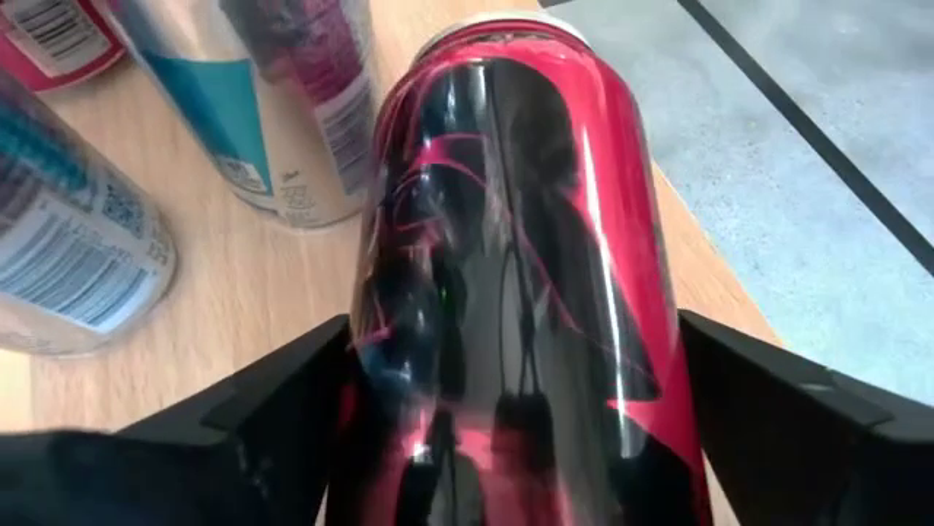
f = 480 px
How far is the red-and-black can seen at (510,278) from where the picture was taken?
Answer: 0.076 m.
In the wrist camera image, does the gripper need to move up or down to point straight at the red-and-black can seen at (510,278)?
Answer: Up.
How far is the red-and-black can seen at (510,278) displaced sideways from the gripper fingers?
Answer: Left 0.004 m.
